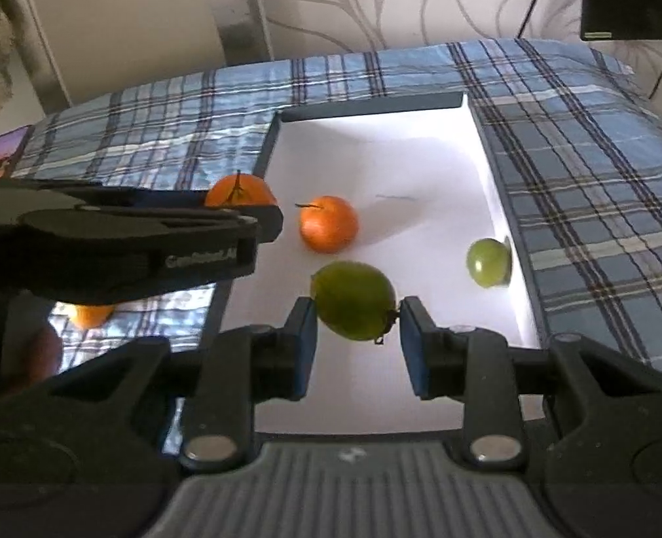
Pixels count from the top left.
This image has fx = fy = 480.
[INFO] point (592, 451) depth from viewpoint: 5 centimetres
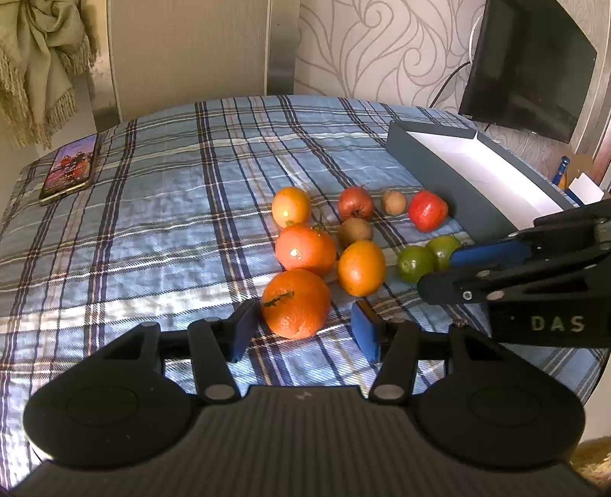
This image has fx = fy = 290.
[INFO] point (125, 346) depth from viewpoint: 8 centimetres
